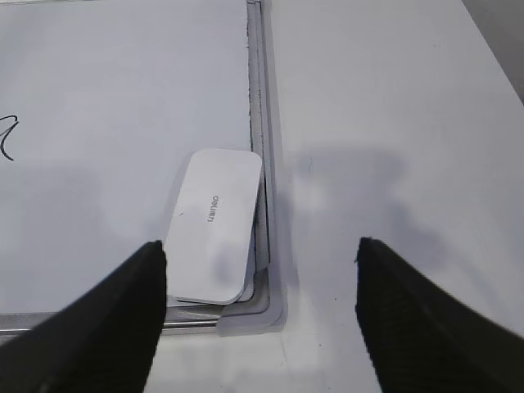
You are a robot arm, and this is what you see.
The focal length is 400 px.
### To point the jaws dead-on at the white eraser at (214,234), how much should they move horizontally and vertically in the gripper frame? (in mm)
30mm to the left, 81mm down.

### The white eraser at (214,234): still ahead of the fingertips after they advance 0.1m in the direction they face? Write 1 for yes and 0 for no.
1

